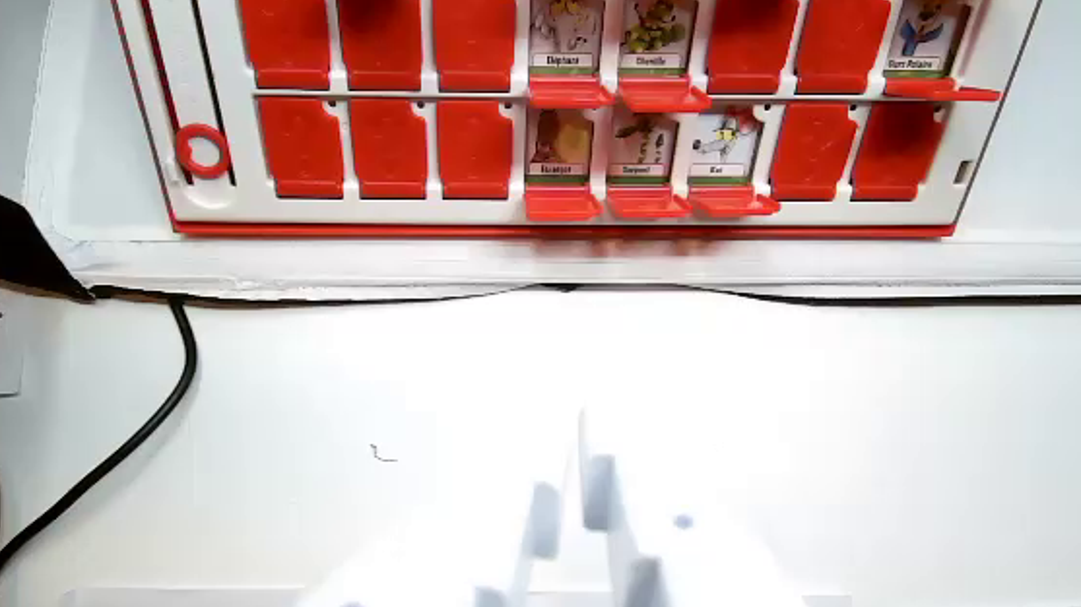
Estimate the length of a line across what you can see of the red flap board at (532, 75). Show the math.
Real size ≈ 30.6 cm
Endpoints: (131, 75), (1012, 75)
Apparent size = 1012 - 131 = 881 px
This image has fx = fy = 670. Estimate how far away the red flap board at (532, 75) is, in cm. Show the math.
Distance from the camera = focal length · real size / apparent size = 670 · 30.6 / 881 = 23.3 cm
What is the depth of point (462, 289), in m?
0.276
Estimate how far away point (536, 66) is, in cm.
23.9
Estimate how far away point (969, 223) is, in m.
0.277
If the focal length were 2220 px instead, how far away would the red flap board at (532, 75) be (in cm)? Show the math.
Distance from the camera = focal length · real size / apparent size = 2220 · 30.6 / 881 = 77.1 cm
